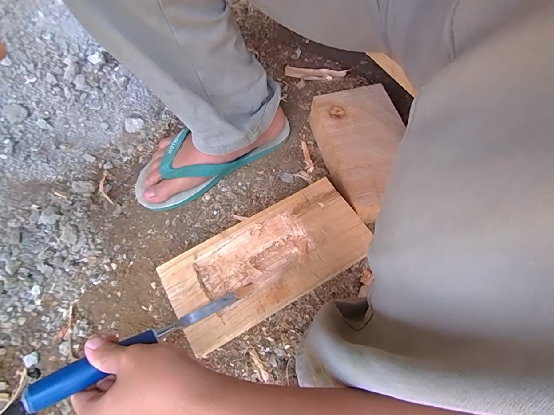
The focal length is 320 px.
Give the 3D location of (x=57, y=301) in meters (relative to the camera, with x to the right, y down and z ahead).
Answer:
(-0.306, 0.131, 0.439)

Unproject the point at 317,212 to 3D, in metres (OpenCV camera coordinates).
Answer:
(0.054, 0.007, 0.423)

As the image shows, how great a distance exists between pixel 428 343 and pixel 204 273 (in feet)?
1.027

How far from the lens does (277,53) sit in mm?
589

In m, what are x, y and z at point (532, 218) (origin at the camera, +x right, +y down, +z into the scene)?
(0.050, 0.002, 0.062)

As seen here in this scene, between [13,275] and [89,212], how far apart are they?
0.123 m

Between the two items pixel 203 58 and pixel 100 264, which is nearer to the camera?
pixel 203 58

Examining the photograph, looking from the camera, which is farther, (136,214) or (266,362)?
(136,214)

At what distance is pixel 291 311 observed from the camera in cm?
43.3

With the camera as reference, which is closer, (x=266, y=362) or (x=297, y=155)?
(x=266, y=362)

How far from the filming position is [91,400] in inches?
10.33

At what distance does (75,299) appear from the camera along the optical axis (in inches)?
17.20

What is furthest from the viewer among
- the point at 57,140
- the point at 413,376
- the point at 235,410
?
the point at 57,140

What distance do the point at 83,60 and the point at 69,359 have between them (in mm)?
475

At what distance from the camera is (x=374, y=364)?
13.8 cm

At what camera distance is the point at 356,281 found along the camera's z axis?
1.460 feet

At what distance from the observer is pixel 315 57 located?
1.946ft

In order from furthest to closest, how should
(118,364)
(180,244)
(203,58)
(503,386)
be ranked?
1. (180,244)
2. (203,58)
3. (118,364)
4. (503,386)

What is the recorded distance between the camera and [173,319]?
0.428m

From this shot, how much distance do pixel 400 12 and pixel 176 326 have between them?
0.392 meters

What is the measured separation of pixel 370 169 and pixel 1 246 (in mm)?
519

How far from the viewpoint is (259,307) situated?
37.8 centimetres

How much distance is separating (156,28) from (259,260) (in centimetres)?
28.2
